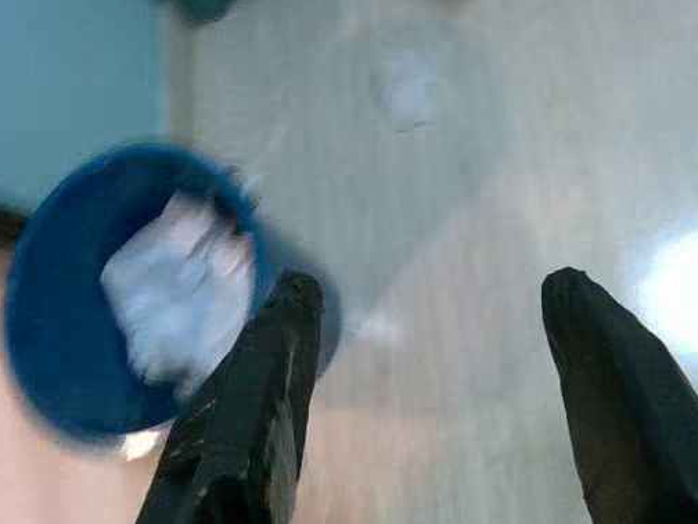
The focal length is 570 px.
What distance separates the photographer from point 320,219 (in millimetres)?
875

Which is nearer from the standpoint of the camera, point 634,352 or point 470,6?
point 634,352

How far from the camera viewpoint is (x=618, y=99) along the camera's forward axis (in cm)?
73.8

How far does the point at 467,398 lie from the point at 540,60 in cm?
49.0

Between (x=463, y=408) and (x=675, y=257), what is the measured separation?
32.9 centimetres

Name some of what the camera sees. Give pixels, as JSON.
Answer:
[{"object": "bin", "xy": [57, 323]}]

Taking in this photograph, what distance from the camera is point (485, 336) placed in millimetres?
763

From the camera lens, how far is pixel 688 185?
680 millimetres

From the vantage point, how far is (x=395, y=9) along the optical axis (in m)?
0.90

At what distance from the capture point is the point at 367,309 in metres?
0.83

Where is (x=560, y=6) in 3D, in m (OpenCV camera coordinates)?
(0.311, -0.376, 0.800)

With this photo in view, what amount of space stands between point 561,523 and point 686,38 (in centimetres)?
64.9

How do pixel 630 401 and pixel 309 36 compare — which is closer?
pixel 630 401

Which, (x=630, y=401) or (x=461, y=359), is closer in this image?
(x=630, y=401)

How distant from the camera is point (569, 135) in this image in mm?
754

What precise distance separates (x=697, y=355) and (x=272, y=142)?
674 mm

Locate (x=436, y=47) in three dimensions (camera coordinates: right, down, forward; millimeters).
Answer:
(138, -334, 861)

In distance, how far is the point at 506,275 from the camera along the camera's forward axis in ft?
2.50
